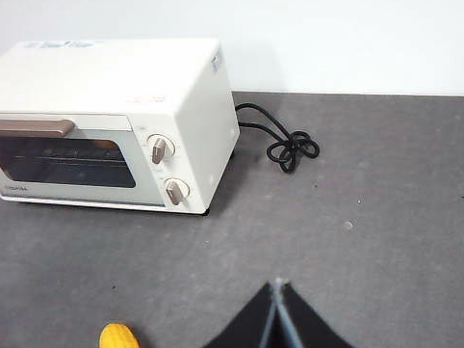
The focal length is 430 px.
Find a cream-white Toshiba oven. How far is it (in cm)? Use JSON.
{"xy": [121, 123], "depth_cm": 56.2}
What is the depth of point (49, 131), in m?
0.562
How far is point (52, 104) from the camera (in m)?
0.582
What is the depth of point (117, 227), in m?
0.693
